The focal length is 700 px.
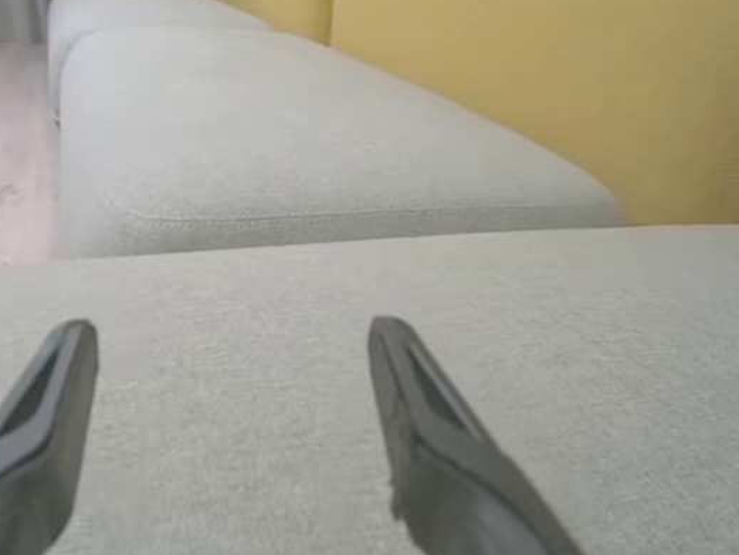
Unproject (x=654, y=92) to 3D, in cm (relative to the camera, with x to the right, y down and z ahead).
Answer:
(29.4, -19.5, 80.1)

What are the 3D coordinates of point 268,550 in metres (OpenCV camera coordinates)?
(-0.031, 0.084, 0.211)

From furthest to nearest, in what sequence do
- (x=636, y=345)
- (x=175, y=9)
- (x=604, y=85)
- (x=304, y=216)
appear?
(x=175, y=9), (x=604, y=85), (x=304, y=216), (x=636, y=345)

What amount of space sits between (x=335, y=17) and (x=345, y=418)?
4.891 feet

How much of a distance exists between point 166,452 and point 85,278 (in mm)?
164

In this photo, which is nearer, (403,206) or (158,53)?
(403,206)

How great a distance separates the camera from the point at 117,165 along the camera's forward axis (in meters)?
0.65

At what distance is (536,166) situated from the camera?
78.1cm

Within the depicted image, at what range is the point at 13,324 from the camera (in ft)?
0.99

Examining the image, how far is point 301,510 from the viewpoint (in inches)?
8.94

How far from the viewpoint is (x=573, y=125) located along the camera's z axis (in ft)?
2.98

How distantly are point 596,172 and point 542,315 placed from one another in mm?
543

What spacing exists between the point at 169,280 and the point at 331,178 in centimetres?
31.3

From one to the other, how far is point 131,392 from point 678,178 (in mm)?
677

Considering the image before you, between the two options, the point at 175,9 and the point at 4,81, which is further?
the point at 4,81

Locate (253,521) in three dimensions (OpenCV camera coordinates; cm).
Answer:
(-3.7, 7.8, 21.9)

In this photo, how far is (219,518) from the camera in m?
0.22

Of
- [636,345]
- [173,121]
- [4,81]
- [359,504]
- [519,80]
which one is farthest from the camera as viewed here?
[4,81]

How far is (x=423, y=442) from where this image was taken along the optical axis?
0.268 ft

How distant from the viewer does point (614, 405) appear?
312 millimetres

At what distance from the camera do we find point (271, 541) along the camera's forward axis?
21.4 cm

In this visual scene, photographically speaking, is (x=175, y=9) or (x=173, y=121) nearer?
(x=173, y=121)

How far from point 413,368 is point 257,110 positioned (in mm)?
744
